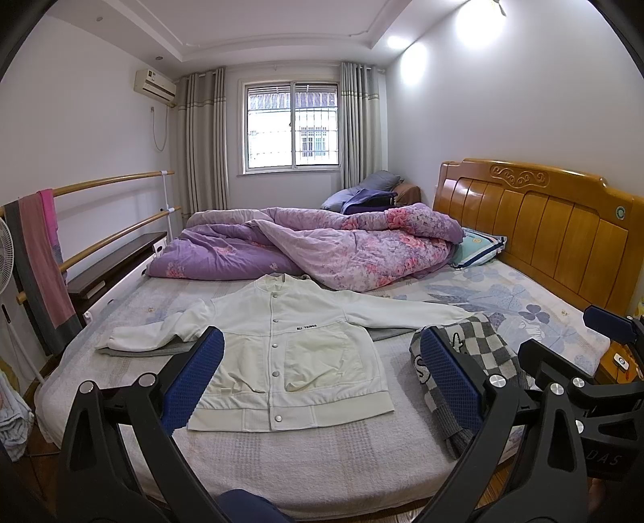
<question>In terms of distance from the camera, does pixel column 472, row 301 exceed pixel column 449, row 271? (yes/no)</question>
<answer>No.</answer>
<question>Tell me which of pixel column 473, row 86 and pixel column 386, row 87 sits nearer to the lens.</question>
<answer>Pixel column 473, row 86 is the nearer one.</answer>
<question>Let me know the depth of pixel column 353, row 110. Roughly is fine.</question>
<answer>It's about 2.9 m away.</answer>
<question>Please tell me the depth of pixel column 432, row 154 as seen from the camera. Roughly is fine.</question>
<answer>It's roughly 2.1 m from the lens.</answer>
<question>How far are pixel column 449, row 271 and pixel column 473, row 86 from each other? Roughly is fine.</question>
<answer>It comes to 1.5 m.</answer>
